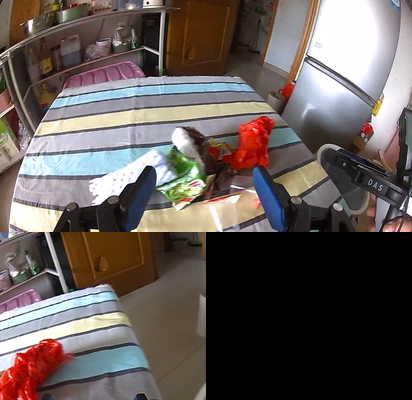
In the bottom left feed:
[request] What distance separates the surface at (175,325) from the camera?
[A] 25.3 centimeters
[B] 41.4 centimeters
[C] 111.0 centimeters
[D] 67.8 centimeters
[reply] C
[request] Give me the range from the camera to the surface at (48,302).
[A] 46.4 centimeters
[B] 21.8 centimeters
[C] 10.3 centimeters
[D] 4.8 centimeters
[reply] A
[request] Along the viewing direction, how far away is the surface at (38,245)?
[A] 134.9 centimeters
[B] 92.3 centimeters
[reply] A
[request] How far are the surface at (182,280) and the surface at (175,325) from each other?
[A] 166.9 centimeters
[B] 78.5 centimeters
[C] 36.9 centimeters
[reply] B
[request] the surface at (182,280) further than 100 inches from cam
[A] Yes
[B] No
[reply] B
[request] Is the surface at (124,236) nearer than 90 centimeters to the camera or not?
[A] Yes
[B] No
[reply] B
